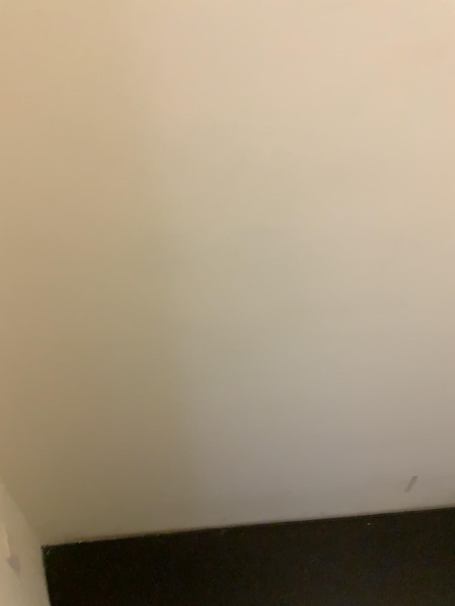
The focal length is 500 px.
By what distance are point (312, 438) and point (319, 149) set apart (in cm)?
76

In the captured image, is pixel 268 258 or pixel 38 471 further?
pixel 38 471

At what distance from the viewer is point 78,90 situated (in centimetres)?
71

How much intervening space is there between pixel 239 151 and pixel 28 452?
892 millimetres

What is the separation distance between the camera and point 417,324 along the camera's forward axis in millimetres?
1040

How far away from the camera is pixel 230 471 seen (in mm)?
1332

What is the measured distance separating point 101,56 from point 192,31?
0.42 ft

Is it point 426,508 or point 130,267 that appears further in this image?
point 426,508

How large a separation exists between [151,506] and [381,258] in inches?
37.9

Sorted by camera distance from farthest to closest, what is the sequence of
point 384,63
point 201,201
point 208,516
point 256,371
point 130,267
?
1. point 208,516
2. point 256,371
3. point 130,267
4. point 201,201
5. point 384,63

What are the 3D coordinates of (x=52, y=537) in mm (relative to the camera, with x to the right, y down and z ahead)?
(-513, 710, 1481)

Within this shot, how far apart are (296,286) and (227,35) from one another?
1.49 ft

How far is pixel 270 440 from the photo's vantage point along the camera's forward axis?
4.13 ft

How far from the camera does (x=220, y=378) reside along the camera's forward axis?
1.11 meters

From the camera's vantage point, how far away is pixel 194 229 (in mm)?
865

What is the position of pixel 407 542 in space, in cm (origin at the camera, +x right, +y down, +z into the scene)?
(52, 71, 144)

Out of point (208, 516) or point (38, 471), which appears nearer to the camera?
point (38, 471)

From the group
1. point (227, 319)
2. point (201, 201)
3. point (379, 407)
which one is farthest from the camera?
point (379, 407)

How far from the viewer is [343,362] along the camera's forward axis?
110 centimetres

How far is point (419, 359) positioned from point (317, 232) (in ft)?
1.41

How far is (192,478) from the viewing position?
4.40 ft

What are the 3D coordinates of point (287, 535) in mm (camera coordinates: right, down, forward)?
(177, 702, 1479)

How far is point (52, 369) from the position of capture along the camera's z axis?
3.45ft
